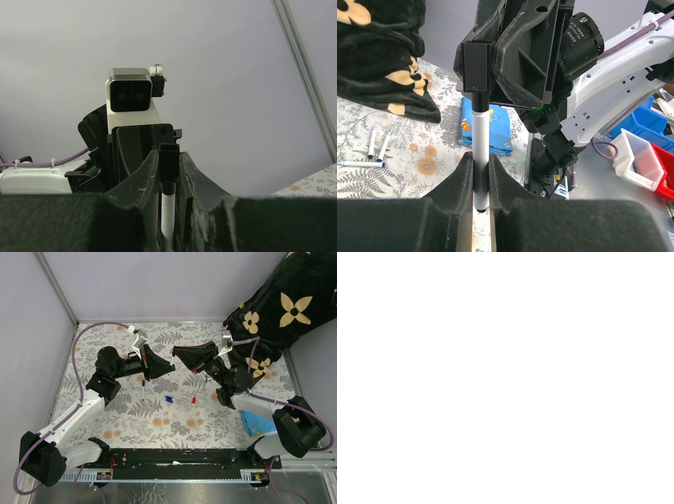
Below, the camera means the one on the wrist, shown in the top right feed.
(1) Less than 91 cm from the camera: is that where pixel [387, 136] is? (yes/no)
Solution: yes
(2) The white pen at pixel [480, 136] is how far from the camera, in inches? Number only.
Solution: 4.6
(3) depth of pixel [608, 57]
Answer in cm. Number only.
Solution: 33.0
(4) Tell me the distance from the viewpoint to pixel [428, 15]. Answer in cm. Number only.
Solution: 66.4
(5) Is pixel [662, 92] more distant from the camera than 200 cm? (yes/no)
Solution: no
